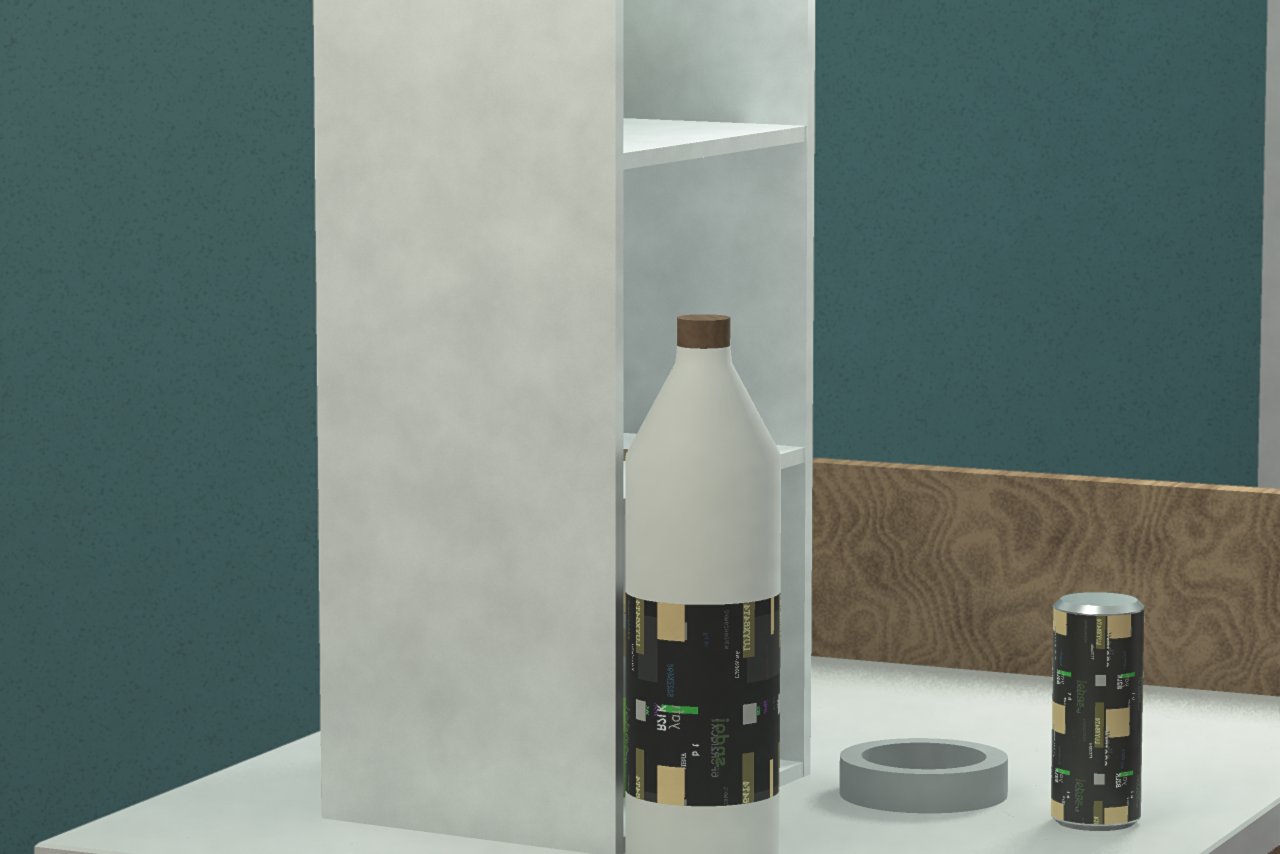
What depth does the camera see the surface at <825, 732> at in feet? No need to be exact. Roughly 10 ft
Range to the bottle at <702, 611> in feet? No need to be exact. Roughly 8 ft
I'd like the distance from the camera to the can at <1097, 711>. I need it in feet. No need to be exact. Roughly 9 ft
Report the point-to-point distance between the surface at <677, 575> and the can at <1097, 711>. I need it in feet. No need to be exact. Roughly 1 ft
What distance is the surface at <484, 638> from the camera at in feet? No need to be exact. Roughly 9 ft
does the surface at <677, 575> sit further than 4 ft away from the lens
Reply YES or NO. YES
